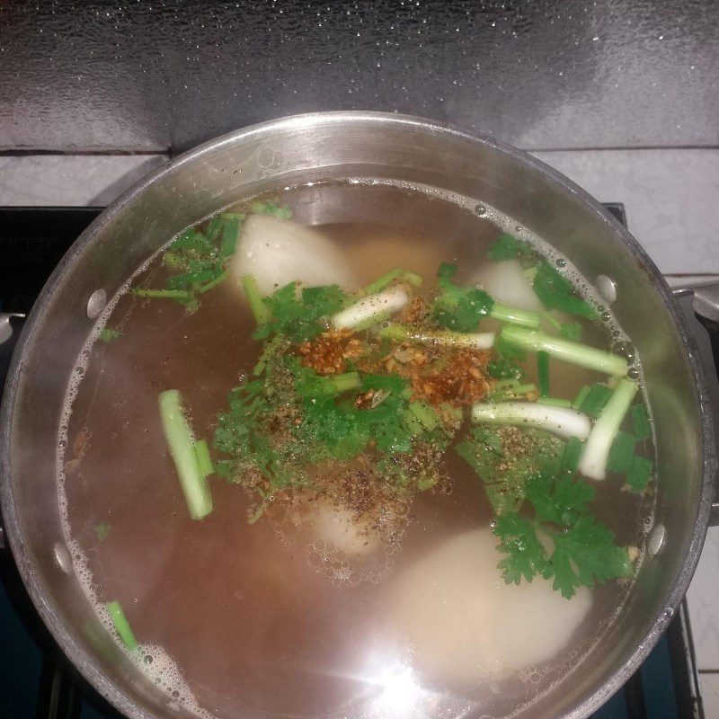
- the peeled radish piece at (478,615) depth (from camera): 29.9 centimeters
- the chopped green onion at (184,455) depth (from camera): 31.0 centimeters
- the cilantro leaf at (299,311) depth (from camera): 32.6 centimeters
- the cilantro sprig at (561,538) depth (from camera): 30.0 centimeters
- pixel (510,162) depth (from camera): 30.7 centimeters
